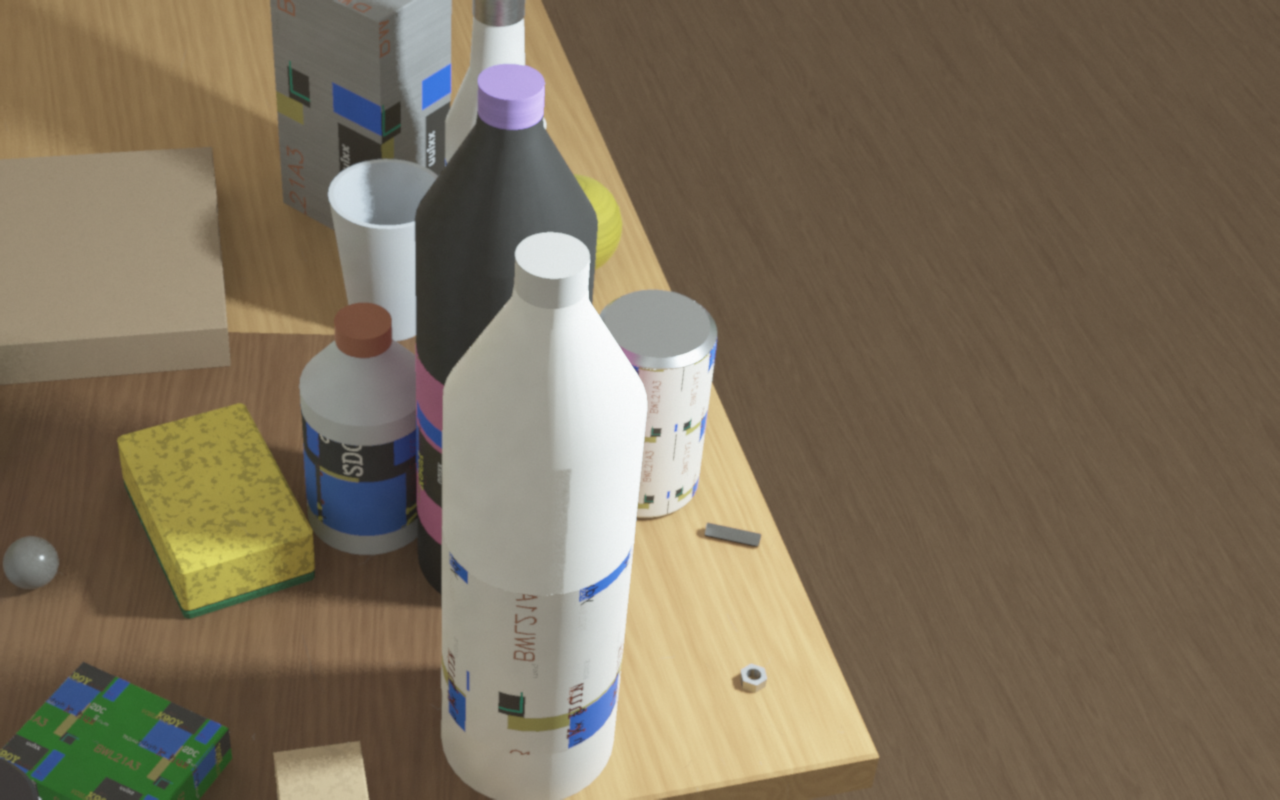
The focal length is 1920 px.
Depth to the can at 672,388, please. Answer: 1.035 meters.
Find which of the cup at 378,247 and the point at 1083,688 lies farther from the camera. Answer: The point at 1083,688.
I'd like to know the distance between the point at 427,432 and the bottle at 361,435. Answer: 0.046 meters.
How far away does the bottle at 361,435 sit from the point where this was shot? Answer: 1.007 meters.
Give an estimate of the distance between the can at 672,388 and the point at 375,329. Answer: 0.163 meters.
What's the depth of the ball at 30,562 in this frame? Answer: 1.014 meters.
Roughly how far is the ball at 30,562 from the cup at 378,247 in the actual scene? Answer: 0.275 meters.
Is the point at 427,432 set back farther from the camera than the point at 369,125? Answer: No.
